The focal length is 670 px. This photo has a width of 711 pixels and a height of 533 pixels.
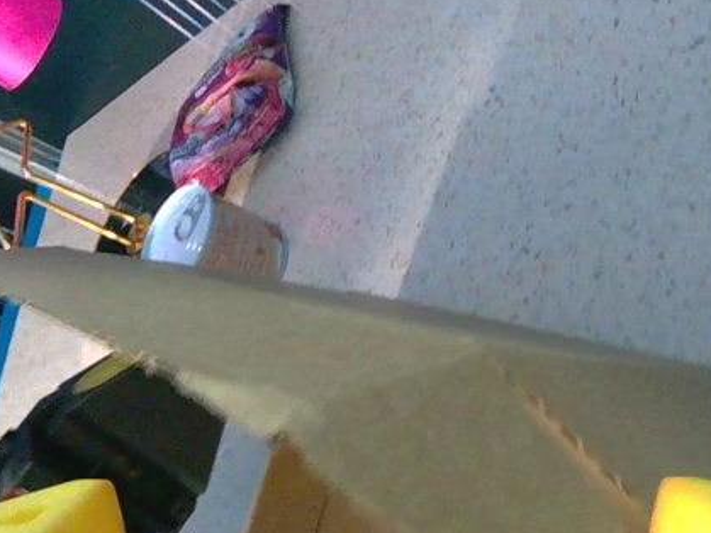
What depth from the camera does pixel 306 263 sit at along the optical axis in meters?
0.43

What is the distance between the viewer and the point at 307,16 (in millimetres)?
540

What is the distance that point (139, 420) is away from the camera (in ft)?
0.79

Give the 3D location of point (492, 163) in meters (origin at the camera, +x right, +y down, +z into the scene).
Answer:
(0.073, -0.054, 0.350)

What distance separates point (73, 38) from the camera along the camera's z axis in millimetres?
700

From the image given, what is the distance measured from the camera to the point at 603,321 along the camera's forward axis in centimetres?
27.7

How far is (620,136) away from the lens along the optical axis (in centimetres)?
30.3

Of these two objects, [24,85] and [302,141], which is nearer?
[302,141]

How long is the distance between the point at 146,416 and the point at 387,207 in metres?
0.20

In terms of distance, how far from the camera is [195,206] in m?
0.42

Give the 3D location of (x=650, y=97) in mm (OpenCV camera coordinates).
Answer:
(136, -77, 299)

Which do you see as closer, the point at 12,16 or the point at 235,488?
the point at 235,488

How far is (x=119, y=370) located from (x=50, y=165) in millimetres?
705

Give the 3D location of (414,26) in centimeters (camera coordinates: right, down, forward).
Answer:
(4.0, -15.9, 44.0)

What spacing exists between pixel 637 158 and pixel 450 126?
119mm

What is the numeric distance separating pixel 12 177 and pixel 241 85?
52.3 cm

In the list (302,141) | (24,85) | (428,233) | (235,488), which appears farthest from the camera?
(24,85)

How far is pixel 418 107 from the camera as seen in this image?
0.41 m

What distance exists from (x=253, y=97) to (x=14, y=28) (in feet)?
0.62

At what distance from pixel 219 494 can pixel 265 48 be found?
319mm

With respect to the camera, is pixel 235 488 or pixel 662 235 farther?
pixel 235 488

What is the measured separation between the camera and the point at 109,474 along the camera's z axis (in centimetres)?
24.1

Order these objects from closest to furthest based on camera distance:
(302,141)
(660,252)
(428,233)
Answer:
(660,252), (428,233), (302,141)
